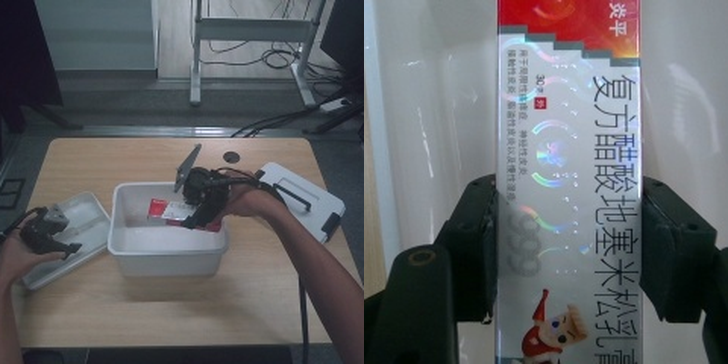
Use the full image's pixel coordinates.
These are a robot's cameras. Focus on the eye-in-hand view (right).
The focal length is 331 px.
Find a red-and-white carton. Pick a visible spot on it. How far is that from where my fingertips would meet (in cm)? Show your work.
Where the fingertips would meet: at (562, 200), depth ≈ 11.2 cm
Red-and-white carton: at (568, 152), depth ≈ 9.0 cm
Forward = object depth - fingertip depth = 9.0 - 11.2 = -2.2 cm
Right of the fingertips ≈ 0.0 cm
Down from the fingertips ≈ -1.5 cm
Total distance = sqrt(forward^2 + right^2 + down^2) = sqrt((-2.2)^2 + 0.0^2 + (-1.5)^2) = 2.7 cm
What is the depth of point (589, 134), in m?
0.090
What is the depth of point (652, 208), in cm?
8.3
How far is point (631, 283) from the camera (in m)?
0.088
